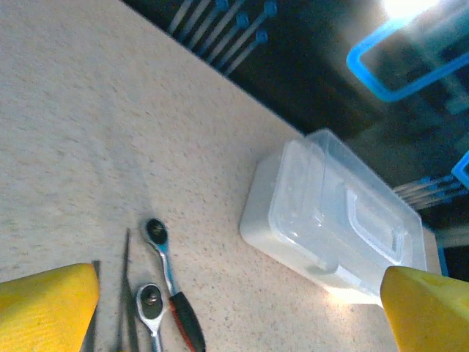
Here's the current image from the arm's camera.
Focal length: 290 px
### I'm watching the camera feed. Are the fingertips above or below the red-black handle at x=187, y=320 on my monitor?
above

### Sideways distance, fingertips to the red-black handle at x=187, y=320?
left by 5.1 cm

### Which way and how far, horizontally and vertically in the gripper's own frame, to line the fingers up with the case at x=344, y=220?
right by 12.3 cm, down by 12.4 cm

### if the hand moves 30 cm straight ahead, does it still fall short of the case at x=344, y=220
no

